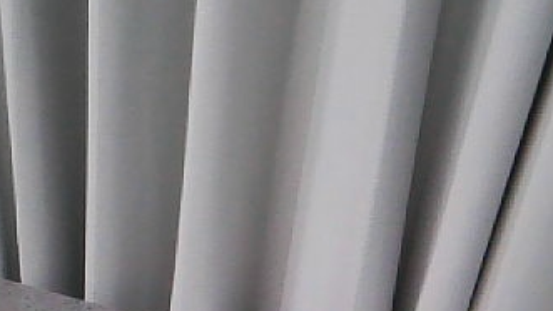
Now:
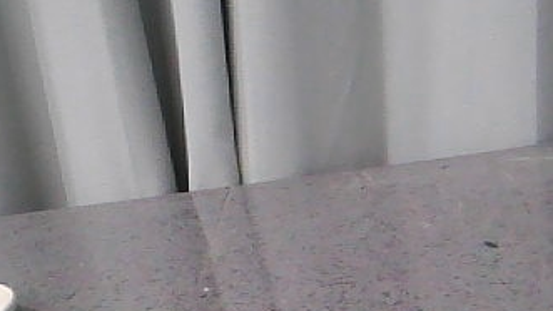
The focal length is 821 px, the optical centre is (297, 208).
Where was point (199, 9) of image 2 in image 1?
[467, 239]
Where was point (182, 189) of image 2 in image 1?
out of view
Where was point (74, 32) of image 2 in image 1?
[338, 213]
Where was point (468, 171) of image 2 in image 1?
out of view
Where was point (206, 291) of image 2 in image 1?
out of view
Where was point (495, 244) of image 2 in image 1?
out of view
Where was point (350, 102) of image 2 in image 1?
out of view
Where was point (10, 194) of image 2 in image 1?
out of view
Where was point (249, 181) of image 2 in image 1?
out of view
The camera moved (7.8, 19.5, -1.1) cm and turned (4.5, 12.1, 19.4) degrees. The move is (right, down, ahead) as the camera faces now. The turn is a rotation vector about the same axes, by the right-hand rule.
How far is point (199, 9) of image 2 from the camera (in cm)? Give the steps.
In image 1: (467, 239)
Lens distortion: small
With the camera's turn undone = (467, 239) rotated by (-4.5, -12.1, -19.4) degrees = (306, 273)
Disparity in y = 273 - 9 = 264 px
Pixels from centre = 273 - 208 = 65 px
Depth = (focal length * move down - pixels from centre * move ahead) / disparity = (821 * 19.5 - 65 * (-1.1)) / 264 = (16009.5 - (-71.5)) / 264 = 16081 / 264 = 60.9 cm
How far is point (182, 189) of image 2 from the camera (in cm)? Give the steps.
In image 1: out of view, so can't triangulate
Estimated depth ≈ 67.7 cm
